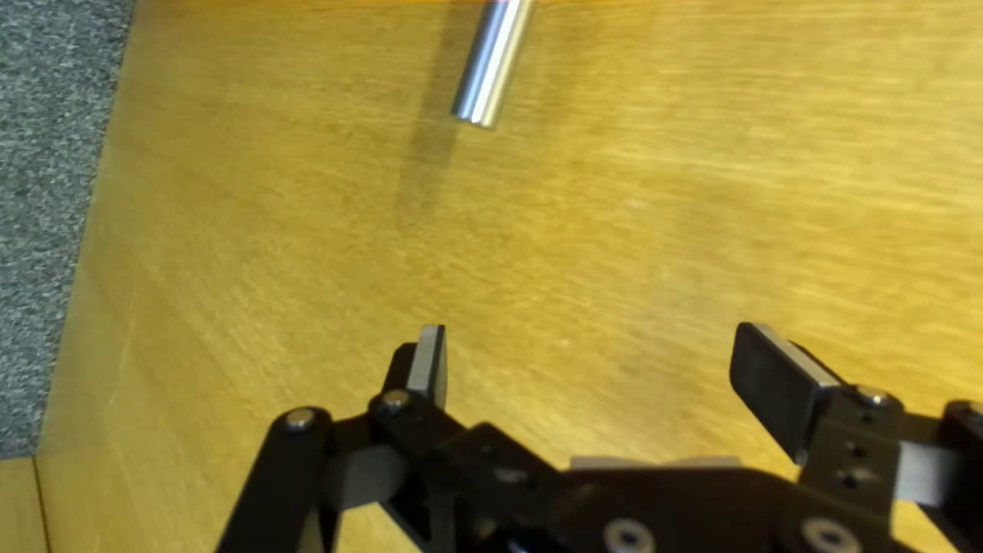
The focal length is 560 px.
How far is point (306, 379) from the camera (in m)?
0.399
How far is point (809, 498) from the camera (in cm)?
8.1
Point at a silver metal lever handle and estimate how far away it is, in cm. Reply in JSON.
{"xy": [489, 64], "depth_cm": 21.7}
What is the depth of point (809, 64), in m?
0.195
